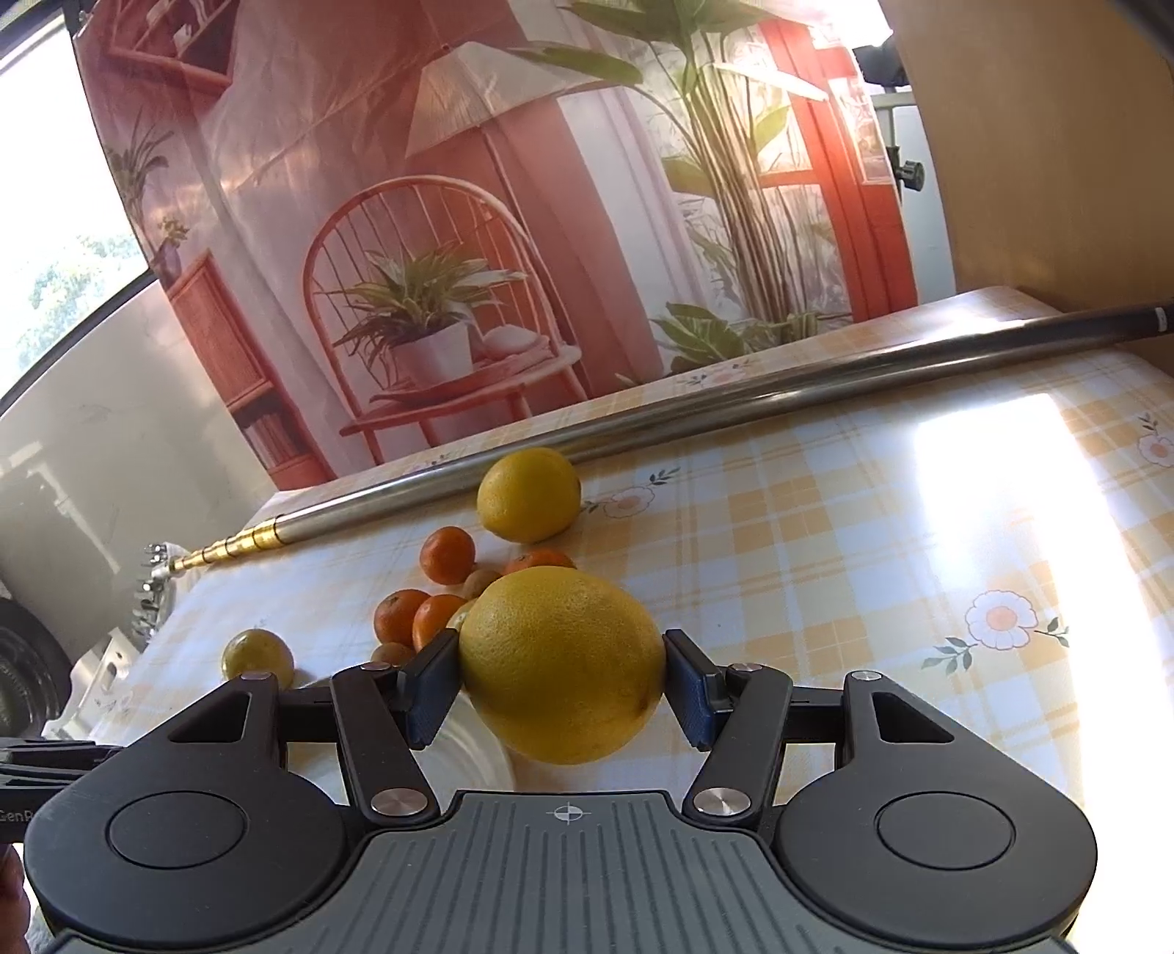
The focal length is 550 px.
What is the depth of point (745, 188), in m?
0.57
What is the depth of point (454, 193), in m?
0.65
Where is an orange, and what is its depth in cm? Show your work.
Pixel: (446, 555)
Endpoints: (420, 555), (475, 555)
Size in the image = 475 − 420 = 55 px
Physical size ≈ 3.3 cm
Depth = focal length × physical size / size in the image = 550 × 3.3 / 55 = 33.0 cm
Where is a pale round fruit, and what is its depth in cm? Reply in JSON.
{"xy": [254, 650], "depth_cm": 28.4}
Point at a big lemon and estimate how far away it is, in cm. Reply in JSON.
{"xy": [560, 654], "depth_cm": 11.3}
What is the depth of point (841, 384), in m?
0.31
